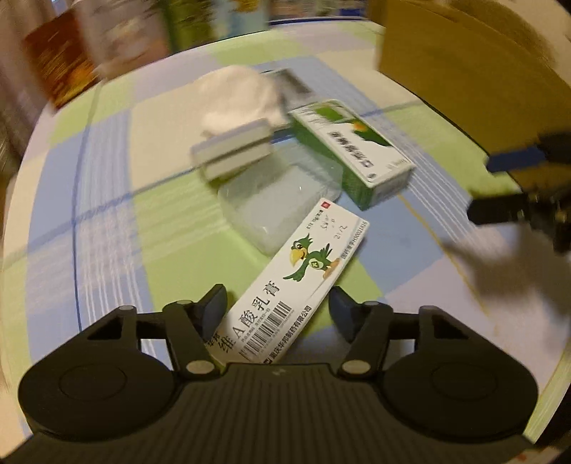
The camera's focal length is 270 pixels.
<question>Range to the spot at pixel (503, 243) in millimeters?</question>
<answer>I'd estimate 184 mm.</answer>
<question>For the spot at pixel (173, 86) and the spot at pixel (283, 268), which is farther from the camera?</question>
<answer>The spot at pixel (173, 86).</answer>
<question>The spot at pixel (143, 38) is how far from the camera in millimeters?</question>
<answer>Roughly 330 mm from the viewpoint.</answer>
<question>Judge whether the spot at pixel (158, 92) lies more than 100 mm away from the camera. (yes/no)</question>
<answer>yes</answer>
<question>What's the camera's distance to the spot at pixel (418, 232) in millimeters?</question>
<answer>Somewhere near 195 mm.</answer>
